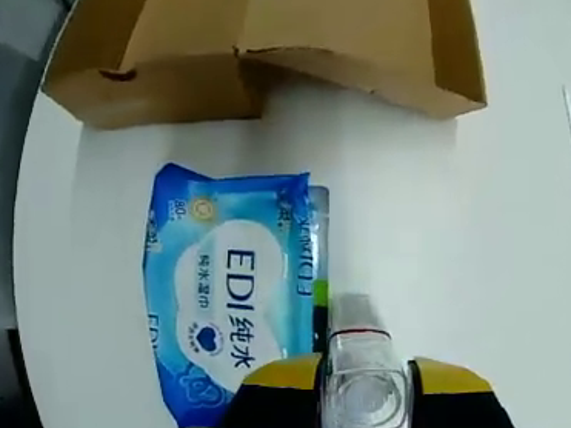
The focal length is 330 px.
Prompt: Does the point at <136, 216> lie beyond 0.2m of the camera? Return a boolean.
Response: True

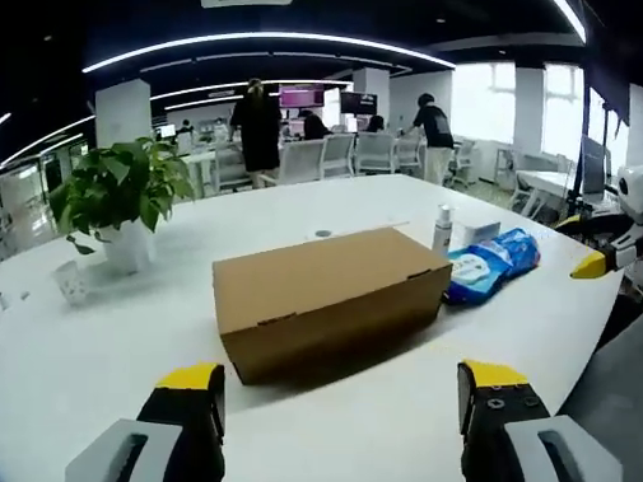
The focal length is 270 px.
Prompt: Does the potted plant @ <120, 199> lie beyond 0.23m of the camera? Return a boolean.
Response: True

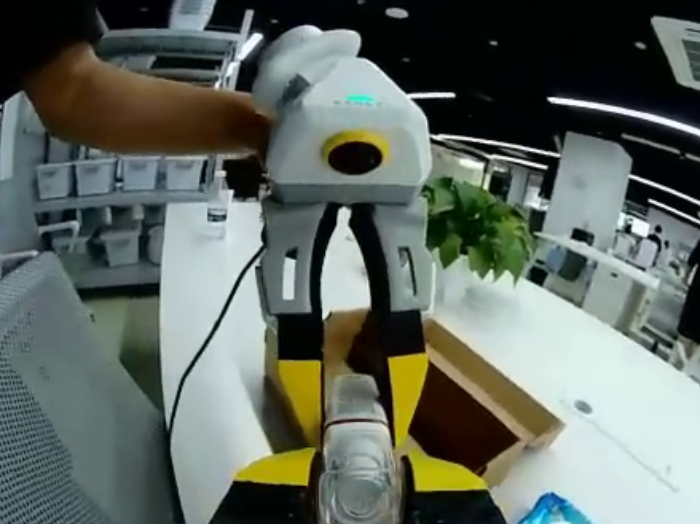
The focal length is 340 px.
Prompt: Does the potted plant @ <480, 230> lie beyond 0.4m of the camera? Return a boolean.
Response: True

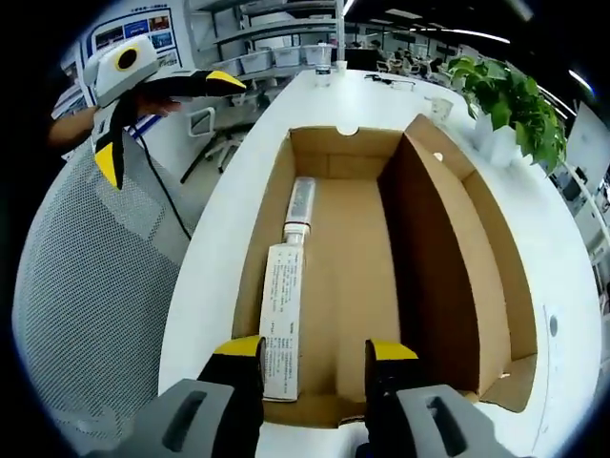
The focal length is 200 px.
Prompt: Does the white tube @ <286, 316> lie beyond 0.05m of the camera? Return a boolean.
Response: True

